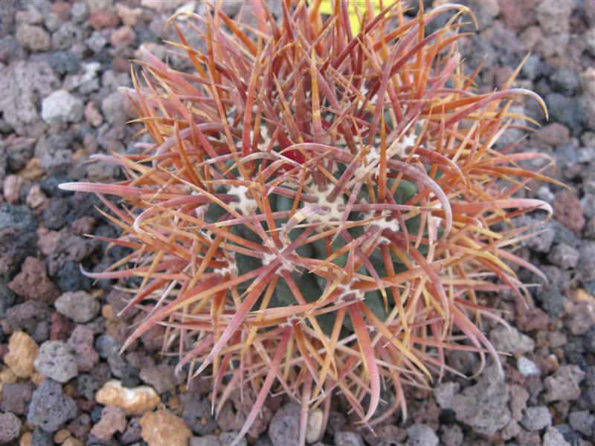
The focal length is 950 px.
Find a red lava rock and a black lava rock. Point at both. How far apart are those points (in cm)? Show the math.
Red lava rock: pixel (34, 282), depth ≈ 31.0 cm
Black lava rock: pixel (50, 406), depth ≈ 28.7 cm
Difference in the image plane ≈ 3.8 cm
Depth difference = 31.0 − 28.7 = 2.3 cm
Distance = √(difference in the image plane² + depth difference²) = √(3.8² + 2.3²) = 4.4 cm
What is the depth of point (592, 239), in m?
0.335
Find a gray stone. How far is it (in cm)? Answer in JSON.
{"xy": [483, 406], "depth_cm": 29.1}
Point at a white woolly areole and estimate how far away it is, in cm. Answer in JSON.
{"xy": [327, 205], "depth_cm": 24.1}
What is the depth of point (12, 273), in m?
0.314
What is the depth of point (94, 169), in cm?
33.6
